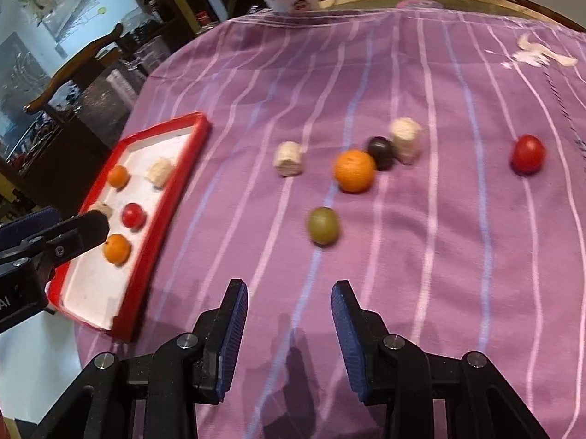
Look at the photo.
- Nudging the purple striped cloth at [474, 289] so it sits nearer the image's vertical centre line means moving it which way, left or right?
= left
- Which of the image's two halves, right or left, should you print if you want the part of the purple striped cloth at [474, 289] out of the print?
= left
